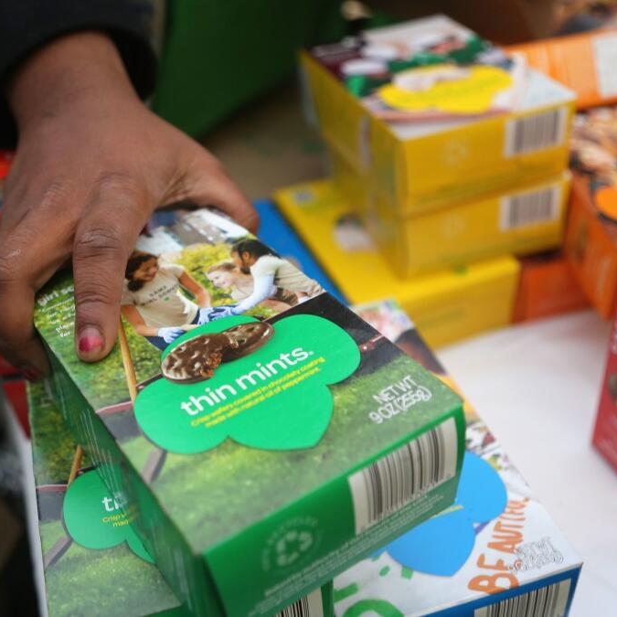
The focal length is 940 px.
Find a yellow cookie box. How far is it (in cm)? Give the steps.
Pixel: (443, 143)
Edge pixels: (323, 137), (567, 148)
Span in pixels = sqrt((567 - 323)^2 + (148 - 137)^2) = 244 px
Physical span ≈ 13.3 cm
Distance = focal length * physical span / span in pixels = 940 * 13.3 / 244 = 51.2 cm
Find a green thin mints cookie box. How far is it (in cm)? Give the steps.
Pixel: (97, 535)
Edge pixels: (26, 394), (330, 616)
Span in pixels = sqrt((330 - 26)^2 + (616 - 394)^2) = 376 px
Physical span ≈ 14.2 cm
Distance = focal length * physical span / span in pixels = 940 * 14.2 / 376 = 35.5 cm
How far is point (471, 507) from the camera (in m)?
0.390
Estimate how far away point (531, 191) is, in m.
0.530
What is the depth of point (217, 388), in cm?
32.7
